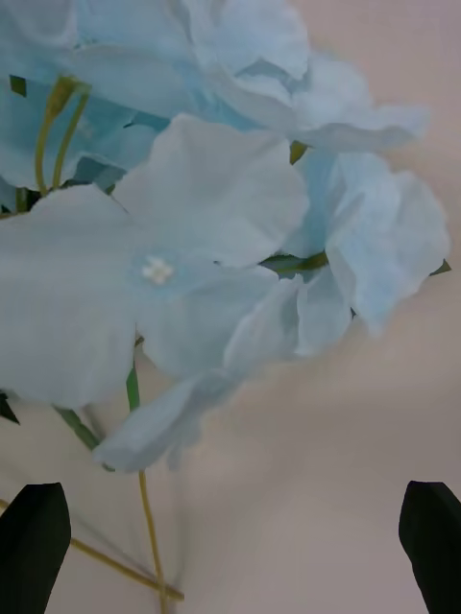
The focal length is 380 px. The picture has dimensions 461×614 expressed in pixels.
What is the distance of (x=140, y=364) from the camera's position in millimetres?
174

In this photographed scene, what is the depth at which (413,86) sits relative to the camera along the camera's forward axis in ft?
0.442

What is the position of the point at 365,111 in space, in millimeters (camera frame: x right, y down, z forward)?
(52, -73, 139)

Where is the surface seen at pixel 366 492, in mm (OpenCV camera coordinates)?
(73, 96, 194)

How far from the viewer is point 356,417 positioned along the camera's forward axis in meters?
0.179

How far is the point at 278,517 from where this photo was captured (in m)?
0.201

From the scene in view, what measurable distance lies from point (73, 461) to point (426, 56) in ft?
0.766

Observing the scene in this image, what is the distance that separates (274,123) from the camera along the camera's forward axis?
0.425 feet

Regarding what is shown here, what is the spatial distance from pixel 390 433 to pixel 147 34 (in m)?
0.197

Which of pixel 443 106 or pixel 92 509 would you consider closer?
pixel 443 106

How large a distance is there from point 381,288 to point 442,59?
0.277 feet

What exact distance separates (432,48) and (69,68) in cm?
12.8

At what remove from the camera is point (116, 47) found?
5.18 inches

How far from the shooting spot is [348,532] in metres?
0.203

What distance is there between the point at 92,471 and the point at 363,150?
196 mm

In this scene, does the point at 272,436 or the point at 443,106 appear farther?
the point at 272,436

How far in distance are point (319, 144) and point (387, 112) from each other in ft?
0.088

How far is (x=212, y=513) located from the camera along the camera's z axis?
201mm

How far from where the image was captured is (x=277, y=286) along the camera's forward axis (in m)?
0.159

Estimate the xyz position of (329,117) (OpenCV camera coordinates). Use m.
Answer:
(0.039, -0.071, 0.140)

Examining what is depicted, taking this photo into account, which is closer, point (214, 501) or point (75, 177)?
point (75, 177)
